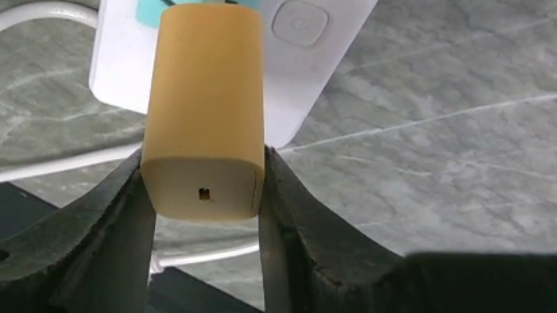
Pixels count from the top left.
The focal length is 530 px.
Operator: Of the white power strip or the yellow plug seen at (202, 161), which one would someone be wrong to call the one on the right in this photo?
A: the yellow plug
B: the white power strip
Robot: A
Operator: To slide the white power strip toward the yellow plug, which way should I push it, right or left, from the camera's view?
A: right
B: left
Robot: B
